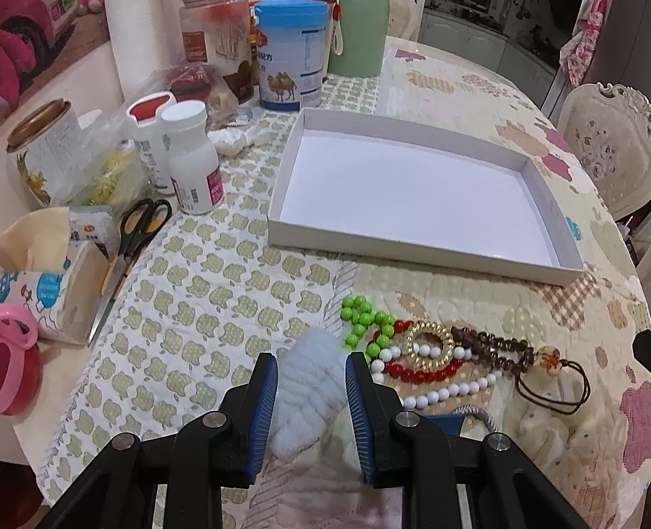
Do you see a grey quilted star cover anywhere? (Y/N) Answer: N
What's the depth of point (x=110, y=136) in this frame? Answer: 24.4 cm
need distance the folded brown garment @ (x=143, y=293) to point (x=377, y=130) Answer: not in this picture
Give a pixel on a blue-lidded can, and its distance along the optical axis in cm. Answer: (x=293, y=54), 34.2 cm
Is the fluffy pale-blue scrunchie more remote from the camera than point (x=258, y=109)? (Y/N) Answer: N
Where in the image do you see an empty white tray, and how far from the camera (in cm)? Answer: (x=557, y=228), 30.2 cm
